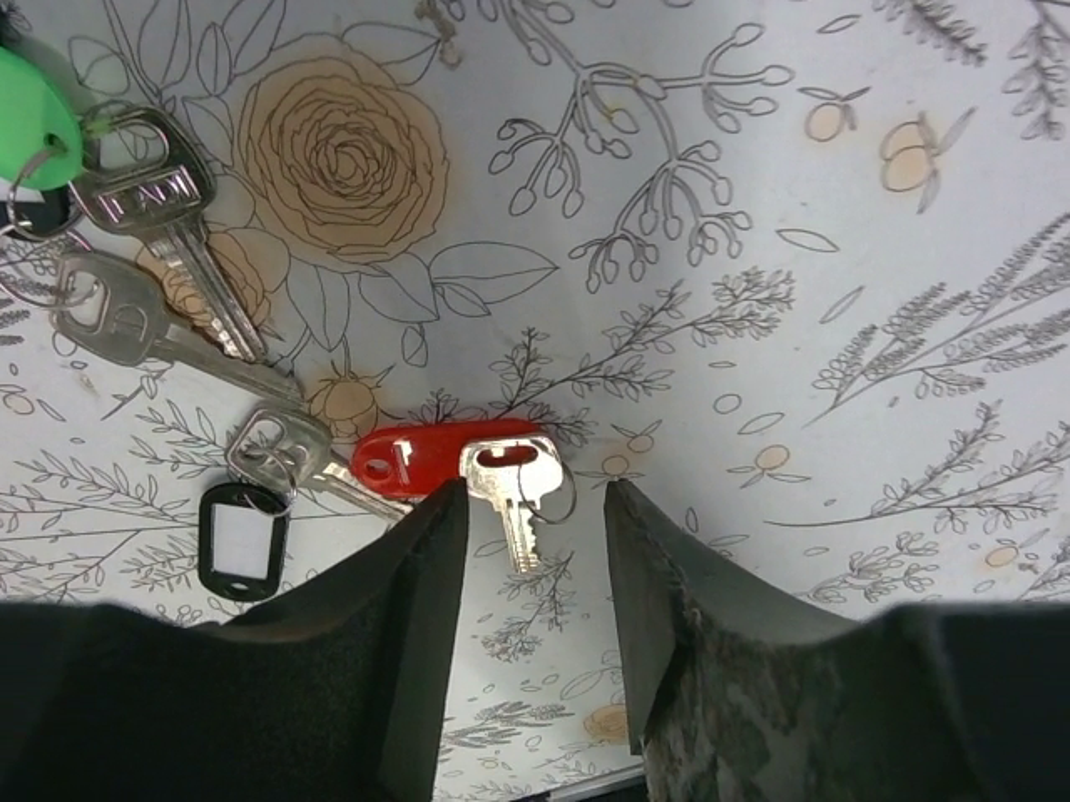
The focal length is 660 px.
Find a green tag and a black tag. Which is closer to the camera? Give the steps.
Green tag: at (39, 121), depth ≈ 10.6 cm
Black tag: at (236, 502), depth ≈ 16.4 cm
Comparison: 10.6 < 16.4
Closer to the camera: green tag
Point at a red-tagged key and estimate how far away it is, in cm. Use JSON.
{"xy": [403, 460], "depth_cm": 15.8}
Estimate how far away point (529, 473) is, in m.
0.160
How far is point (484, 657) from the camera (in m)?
0.212
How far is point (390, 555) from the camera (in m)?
0.097
